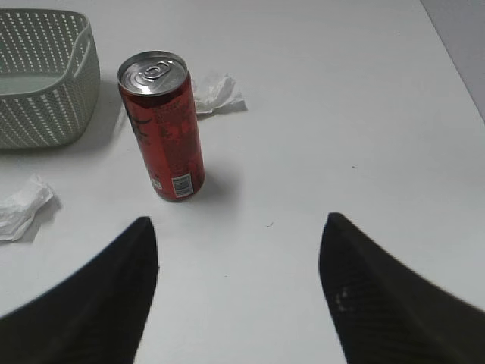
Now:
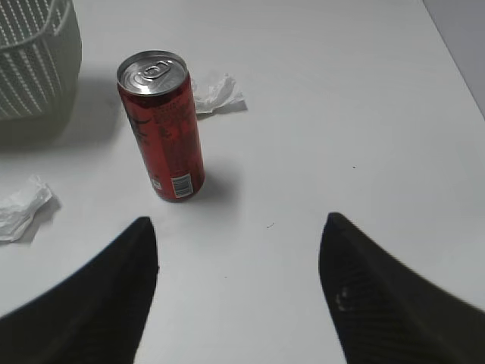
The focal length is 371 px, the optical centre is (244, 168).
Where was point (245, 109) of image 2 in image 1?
[245, 109]
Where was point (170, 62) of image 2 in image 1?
[170, 62]
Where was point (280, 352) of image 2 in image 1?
[279, 350]
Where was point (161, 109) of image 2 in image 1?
[162, 109]
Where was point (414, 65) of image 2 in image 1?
[413, 66]
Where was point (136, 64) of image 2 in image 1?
[136, 65]
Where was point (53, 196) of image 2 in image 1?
[54, 195]
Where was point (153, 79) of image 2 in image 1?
[153, 79]
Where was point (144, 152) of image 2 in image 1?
[144, 152]
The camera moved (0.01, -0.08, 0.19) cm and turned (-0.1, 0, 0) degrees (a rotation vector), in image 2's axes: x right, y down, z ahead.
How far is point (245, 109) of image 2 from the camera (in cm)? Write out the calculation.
Same point in image 1: (245, 109)
Lens distortion: small
Without the rotation = (245, 109) rotated by (0.1, 0, 0) degrees = (245, 108)
Shift in y = 108 − 109 = -1 px, too small to triangulate
Depth ≈ 45.4 cm
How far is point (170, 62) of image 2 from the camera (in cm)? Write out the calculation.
Same point in image 1: (170, 62)
Lens distortion: small
Without the rotation = (170, 62) rotated by (0.1, 0, 0) degrees = (170, 61)
Shift in y = 61 − 62 = -1 px, too small to triangulate
Depth ≈ 29.1 cm
